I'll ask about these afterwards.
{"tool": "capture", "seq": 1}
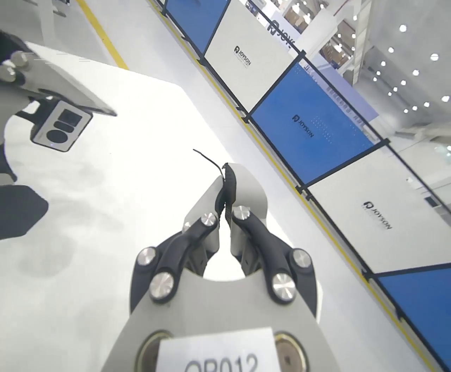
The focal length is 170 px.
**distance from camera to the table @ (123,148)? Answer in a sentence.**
The table @ (123,148) has a depth from the camera of 1.2 ft.

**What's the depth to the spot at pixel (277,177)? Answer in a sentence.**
Judging by eye, the spot at pixel (277,177) is 6.9 ft from the camera.

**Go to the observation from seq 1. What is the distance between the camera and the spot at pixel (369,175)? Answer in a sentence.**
The spot at pixel (369,175) is at a depth of 5.6 ft.

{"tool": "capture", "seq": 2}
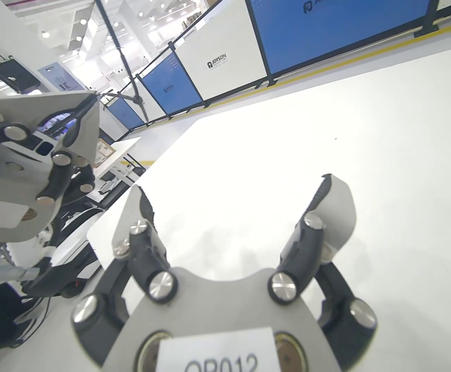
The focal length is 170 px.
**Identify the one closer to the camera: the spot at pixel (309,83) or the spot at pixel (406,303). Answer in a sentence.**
Checking the spot at pixel (309,83) against the spot at pixel (406,303), the one with less depth is the spot at pixel (406,303).

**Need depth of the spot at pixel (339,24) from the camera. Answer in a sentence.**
The spot at pixel (339,24) appears at a camera distance of 5.0 ft.

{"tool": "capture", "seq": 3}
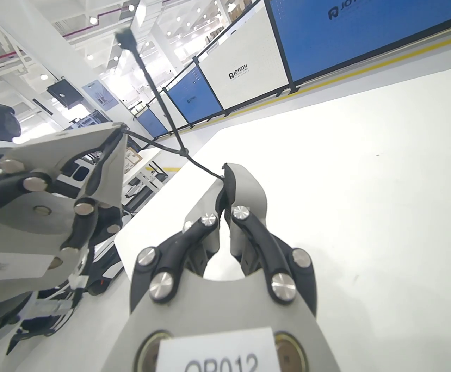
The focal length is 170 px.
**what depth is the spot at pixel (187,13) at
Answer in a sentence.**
The picture puts the spot at pixel (187,13) at a depth of 14.4 ft.

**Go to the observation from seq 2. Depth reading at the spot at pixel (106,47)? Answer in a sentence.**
The spot at pixel (106,47) appears at a camera distance of 14.4 ft.

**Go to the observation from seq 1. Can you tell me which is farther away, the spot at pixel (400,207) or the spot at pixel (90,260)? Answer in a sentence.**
Of the spot at pixel (400,207) and the spot at pixel (90,260), the more distant from the viewpoint is the spot at pixel (400,207).

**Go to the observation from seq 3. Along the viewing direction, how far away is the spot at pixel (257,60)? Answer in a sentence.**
Judging by eye, the spot at pixel (257,60) is 7.1 ft from the camera.

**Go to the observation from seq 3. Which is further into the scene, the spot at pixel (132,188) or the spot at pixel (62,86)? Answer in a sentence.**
Looking at the spot at pixel (132,188) and the spot at pixel (62,86), the one further back is the spot at pixel (62,86).

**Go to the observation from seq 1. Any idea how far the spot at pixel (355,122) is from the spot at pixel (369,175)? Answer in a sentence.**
In the real scene, the spot at pixel (355,122) and the spot at pixel (369,175) are separated by 1.9 ft, point to point.

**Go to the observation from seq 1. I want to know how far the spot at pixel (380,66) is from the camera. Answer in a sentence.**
The picture puts the spot at pixel (380,66) at a depth of 15.7 ft.

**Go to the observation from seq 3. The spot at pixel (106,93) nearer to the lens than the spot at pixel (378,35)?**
No.

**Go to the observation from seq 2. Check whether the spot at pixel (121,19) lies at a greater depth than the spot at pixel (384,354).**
Yes.

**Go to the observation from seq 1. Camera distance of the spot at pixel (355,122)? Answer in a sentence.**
The depth at the spot at pixel (355,122) is 5.6 ft.

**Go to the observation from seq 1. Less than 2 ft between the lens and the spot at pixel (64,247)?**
Yes.

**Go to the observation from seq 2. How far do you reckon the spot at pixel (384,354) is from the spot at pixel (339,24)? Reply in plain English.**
Straight-line distance, the spot at pixel (384,354) to the spot at pixel (339,24): 7.6 ft.

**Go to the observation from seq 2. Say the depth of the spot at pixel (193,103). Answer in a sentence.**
Along the camera's viewing axis, the spot at pixel (193,103) is 10.3 ft out.

